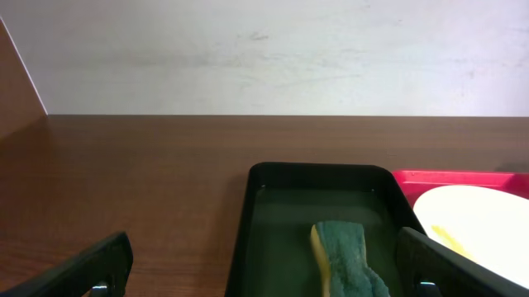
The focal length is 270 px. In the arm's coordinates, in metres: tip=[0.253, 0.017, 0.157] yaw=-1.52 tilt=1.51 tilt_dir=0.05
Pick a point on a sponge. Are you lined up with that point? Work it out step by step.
Sponge: pixel (350, 280)
Spot straight below the gripper: below the picture
Gap right in the picture: about 0.073 m
Gap up in the picture: about 0.078 m
Picture right, in the arm's axes = (cos(yaw), sin(yaw)) = (cos(-1.52), sin(-1.52)) = (0.051, -0.999)
Picture up, in the arm's axes = (-sin(yaw), cos(yaw)) = (0.999, 0.051)
Move = gap right * picture right + gap up * picture up = 0.073 * (0.051, -0.999) + 0.078 * (0.999, 0.051) = (0.082, -0.069) m
Target = tip + move = (0.253, 0.017) + (0.082, -0.069) = (0.335, -0.052) m
Distance to move = sqrt(0.082^2 + (-0.069)^2) = 0.107 m
Lined up (within 0.02 m)? 0.107 >= 0.02, so no
